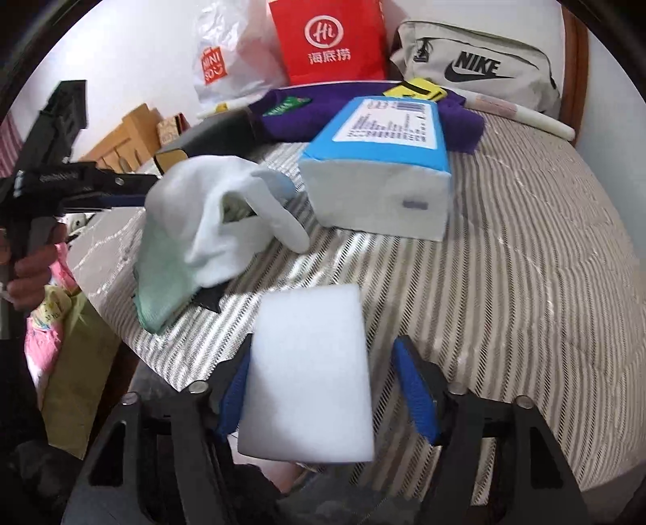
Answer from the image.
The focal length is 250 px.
From where the picture was taken, the spot at pixel (491, 227) is about 0.159 m away.
Of the spot at pixel (274, 80) and the spot at pixel (499, 408), the camera is closer to the spot at pixel (499, 408).
Seen from the camera, the spot at pixel (135, 214) lies at a depth of 0.274 m.
In this photo, of the spot at pixel (299, 175) and the spot at pixel (195, 417), the one closer to the camera is the spot at pixel (195, 417).
